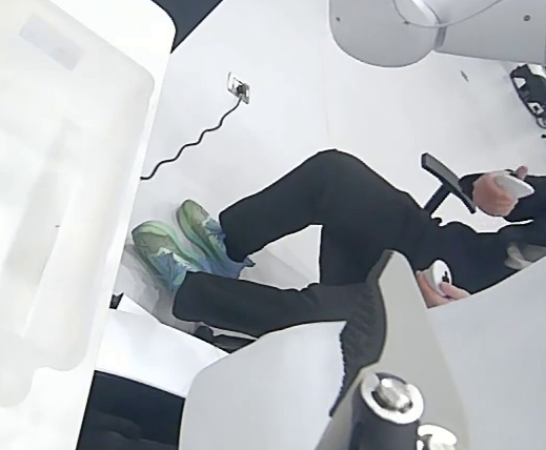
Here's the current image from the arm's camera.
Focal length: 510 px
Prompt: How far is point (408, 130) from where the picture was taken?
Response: About 365 centimetres

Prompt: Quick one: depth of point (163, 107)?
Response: About 180 centimetres

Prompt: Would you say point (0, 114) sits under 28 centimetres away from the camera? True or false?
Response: False

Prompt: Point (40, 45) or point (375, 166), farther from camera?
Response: Point (375, 166)

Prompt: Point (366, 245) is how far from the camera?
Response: About 138 centimetres

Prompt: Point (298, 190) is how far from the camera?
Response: About 140 centimetres

